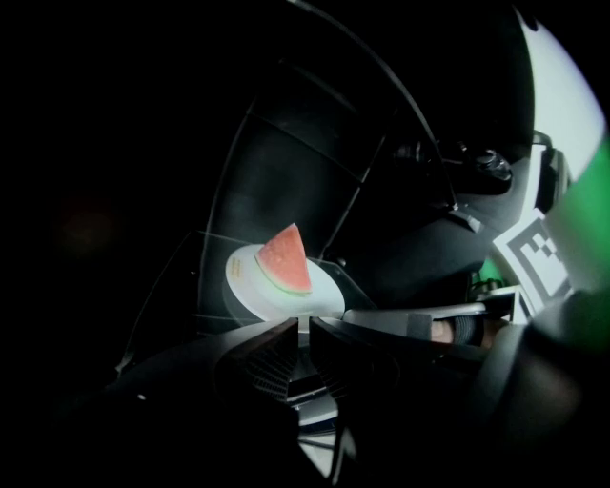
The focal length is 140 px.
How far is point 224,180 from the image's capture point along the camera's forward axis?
0.224m

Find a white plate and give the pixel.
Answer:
(251, 285)

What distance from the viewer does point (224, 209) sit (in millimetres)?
246

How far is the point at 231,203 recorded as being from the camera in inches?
9.70

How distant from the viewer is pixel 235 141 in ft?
0.652

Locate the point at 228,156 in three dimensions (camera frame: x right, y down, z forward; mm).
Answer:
(-132, -149, 206)

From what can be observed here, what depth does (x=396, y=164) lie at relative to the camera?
0.246 meters

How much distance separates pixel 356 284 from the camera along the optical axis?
0.284 meters

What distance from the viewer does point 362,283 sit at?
0.900 ft

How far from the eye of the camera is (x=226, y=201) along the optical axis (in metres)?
0.241

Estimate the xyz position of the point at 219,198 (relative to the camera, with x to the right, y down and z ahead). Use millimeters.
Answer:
(-157, -83, 234)
